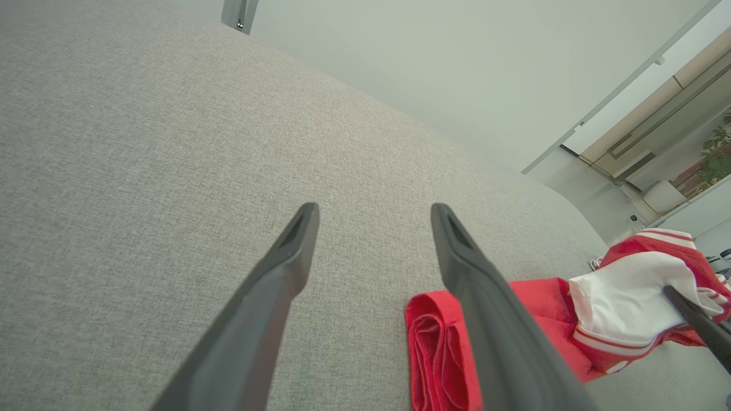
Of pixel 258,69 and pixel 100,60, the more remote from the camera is pixel 258,69.
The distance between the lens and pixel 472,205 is 13.7 inches.
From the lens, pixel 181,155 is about 7.9 inches away.
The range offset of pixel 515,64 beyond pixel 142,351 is 22.2 inches.
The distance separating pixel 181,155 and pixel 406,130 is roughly 11.7 inches.
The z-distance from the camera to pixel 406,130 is 16.2 inches.
